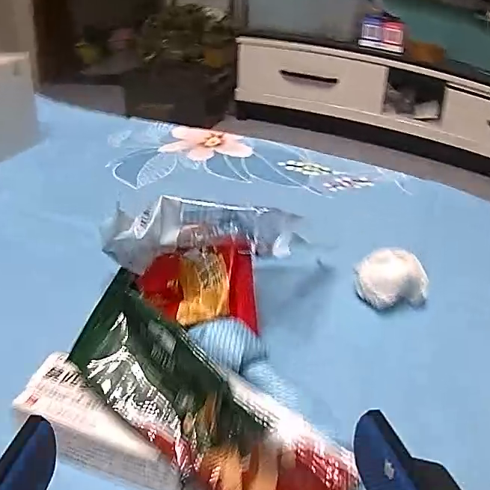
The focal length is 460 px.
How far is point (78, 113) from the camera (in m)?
0.586
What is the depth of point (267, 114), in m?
1.804
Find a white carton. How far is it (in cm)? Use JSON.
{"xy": [88, 422], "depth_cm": 19.8}
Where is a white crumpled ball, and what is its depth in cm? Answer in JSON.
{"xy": [391, 277], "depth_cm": 28.2}
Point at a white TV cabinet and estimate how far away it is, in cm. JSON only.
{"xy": [455, 127], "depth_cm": 148.1}
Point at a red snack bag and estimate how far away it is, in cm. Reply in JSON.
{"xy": [208, 280], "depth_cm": 27.2}
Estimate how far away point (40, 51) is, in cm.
244.4
